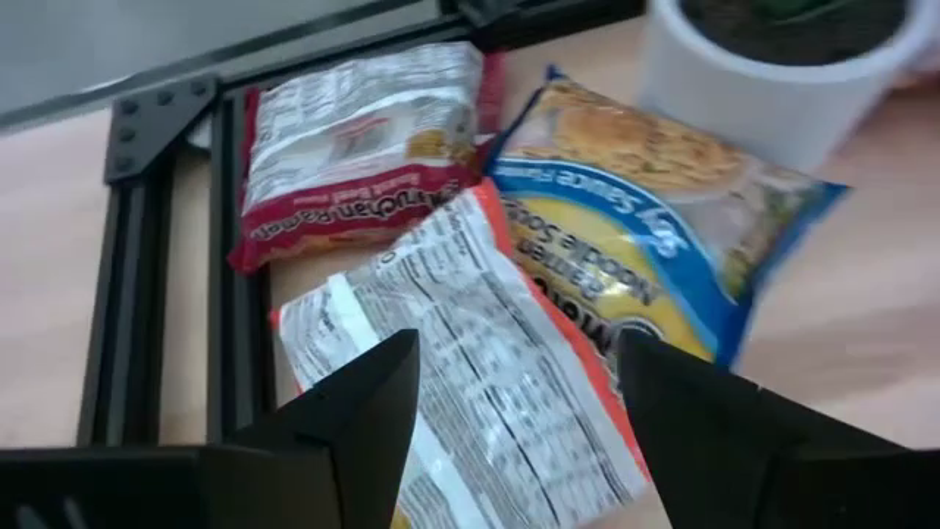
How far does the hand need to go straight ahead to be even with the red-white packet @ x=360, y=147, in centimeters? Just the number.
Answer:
10.6
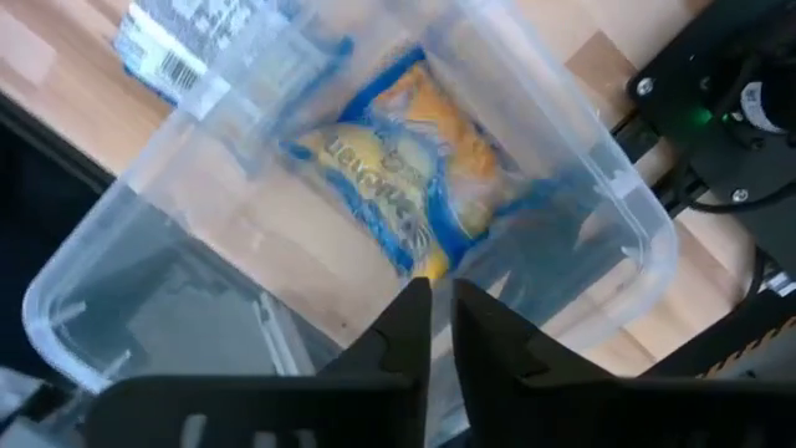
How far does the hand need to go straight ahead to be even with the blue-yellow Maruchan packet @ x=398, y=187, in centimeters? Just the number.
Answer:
19.5
